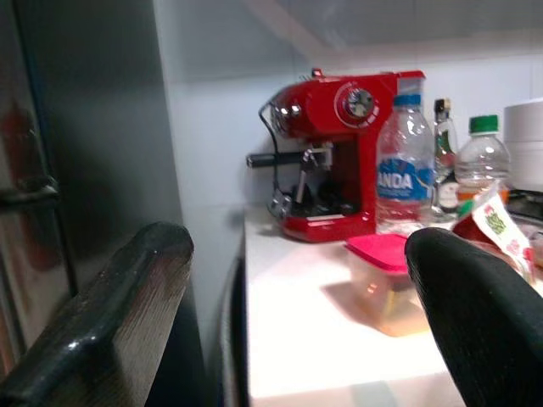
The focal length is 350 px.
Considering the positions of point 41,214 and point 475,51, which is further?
point 475,51

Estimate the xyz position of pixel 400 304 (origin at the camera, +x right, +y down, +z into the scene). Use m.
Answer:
(0.106, 0.083, 0.287)

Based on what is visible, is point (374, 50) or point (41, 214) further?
point (374, 50)

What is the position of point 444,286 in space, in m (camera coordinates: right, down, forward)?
(0.040, 0.019, 0.081)

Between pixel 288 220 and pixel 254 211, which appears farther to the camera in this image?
pixel 254 211

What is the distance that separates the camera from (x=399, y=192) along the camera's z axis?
0.378 metres

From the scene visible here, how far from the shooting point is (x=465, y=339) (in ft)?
0.238

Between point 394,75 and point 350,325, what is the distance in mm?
418

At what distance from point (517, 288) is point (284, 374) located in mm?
228

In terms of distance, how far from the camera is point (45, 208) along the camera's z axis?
0.763 feet

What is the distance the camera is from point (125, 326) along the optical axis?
60mm

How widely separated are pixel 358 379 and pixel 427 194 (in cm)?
21.6

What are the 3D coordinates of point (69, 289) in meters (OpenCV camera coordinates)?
(-0.146, 0.061, 0.248)

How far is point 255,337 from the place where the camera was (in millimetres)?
312

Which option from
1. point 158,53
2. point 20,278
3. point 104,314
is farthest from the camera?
point 158,53

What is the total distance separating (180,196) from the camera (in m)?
0.778

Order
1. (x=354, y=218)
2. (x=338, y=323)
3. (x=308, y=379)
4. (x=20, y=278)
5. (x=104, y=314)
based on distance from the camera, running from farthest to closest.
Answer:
(x=354, y=218), (x=338, y=323), (x=308, y=379), (x=20, y=278), (x=104, y=314)

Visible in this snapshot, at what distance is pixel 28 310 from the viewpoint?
0.694 ft

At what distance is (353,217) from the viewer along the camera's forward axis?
59.3 cm

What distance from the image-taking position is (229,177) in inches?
30.92

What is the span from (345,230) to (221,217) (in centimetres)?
31.8

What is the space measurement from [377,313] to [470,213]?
0.122m

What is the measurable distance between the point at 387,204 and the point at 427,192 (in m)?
0.044
